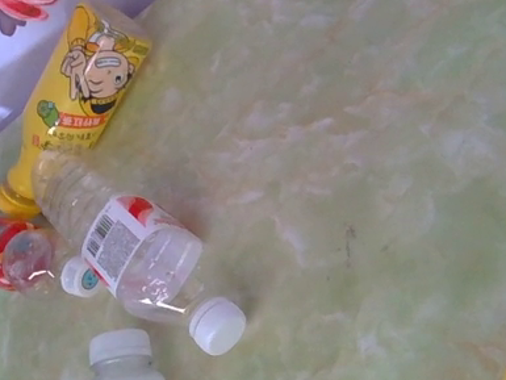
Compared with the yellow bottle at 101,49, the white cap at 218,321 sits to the right in the photo.
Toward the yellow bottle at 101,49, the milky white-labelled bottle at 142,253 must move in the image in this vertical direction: up.
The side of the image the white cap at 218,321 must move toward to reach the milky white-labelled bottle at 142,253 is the left.
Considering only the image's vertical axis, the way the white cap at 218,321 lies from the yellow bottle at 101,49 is down.
